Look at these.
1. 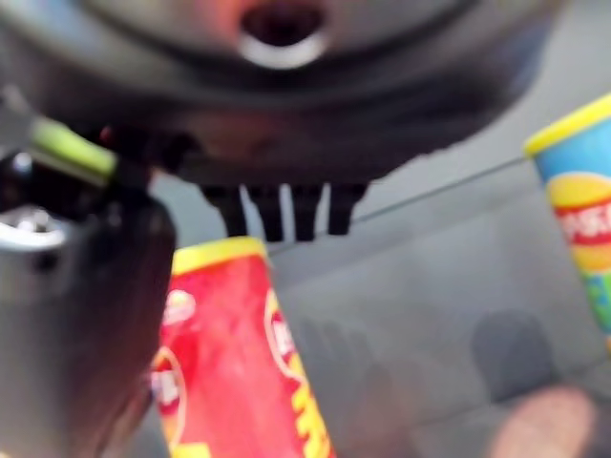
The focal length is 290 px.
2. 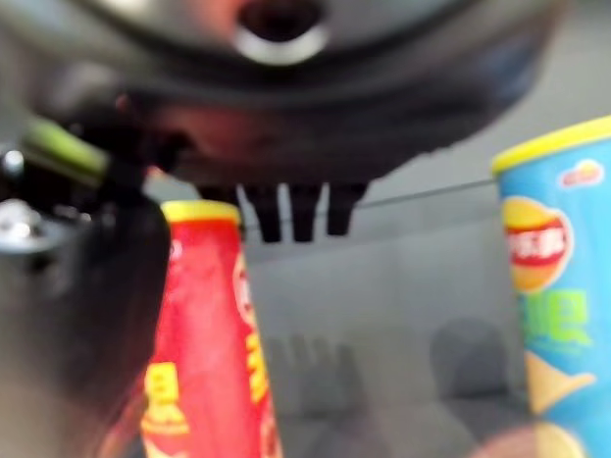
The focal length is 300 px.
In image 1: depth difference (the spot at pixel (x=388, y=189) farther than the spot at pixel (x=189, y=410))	0.186 metres
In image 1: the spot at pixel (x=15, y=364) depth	0.060 metres
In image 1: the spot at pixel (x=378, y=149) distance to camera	0.065 metres
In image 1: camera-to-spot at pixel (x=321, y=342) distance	0.306 metres
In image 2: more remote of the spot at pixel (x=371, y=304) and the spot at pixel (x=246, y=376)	The spot at pixel (x=371, y=304)
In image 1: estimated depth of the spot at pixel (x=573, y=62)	0.316 metres
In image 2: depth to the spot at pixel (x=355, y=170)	0.074 metres
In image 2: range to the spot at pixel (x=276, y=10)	0.040 metres
